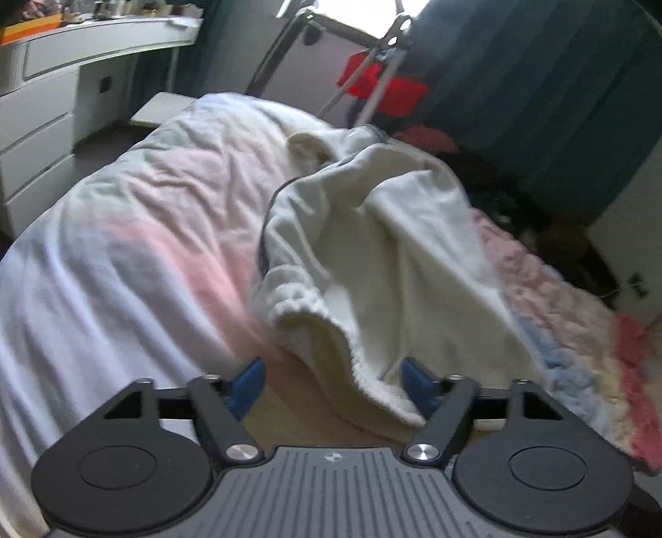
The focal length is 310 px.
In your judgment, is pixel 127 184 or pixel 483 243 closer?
pixel 127 184

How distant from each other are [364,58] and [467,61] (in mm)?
585

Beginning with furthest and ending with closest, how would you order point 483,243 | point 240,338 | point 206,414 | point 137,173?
point 483,243
point 137,173
point 240,338
point 206,414

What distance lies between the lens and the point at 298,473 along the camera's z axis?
2.14 inches

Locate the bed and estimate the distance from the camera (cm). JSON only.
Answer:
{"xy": [123, 248], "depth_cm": 22.0}

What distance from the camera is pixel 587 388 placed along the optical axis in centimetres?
42.9

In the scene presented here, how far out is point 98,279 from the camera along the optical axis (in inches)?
7.68

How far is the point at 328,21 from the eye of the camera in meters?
1.201

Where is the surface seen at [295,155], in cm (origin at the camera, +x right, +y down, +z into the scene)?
(-6.3, -20.2, 44.7)

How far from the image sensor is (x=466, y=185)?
4.091 feet

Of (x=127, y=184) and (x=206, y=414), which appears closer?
(x=206, y=414)

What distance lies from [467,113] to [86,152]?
2029 mm

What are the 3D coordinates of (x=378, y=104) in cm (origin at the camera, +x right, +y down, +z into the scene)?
(15.9, -68.6, 101.3)

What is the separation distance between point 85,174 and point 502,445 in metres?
1.696

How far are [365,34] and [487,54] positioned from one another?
63.6cm

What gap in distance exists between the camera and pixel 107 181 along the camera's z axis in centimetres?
26.0

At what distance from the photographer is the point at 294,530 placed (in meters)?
0.040

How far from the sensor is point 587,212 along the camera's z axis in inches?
54.69
